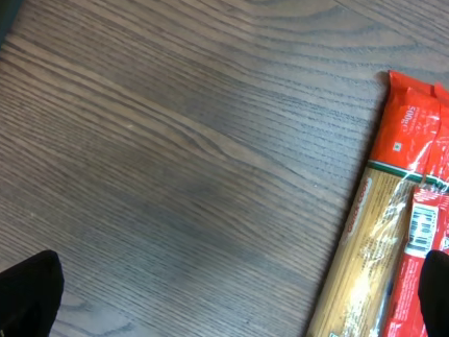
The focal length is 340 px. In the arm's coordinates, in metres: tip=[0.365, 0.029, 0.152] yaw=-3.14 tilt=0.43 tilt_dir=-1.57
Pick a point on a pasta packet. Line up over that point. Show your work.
Pasta packet: pixel (437, 150)
Spot straight below the gripper: (235, 190)
Error right in the picture ≈ 0.129 m
Error up in the picture ≈ 0.032 m
Picture right, in the arm's axes = (cos(yaw), sin(yaw)) = (cos(-3.14), sin(-3.14)) = (-1.000, -0.002)
Picture up, in the arm's axes = (-sin(yaw), cos(yaw)) = (0.002, -1.000)
Move = error right × picture right + error up × picture up = 0.129 × (-1.000, -0.002) + 0.032 × (0.002, -1.000) = (-0.129, -0.032) m
Goal = tip + move = (0.365, 0.029) + (-0.129, -0.032) = (0.236, -0.003) m
Distance to move = √((-0.129)² + (-0.032)²) = 0.133 m
Lined up already (within 0.02 m)? 0.133 ≥ 0.02, so no
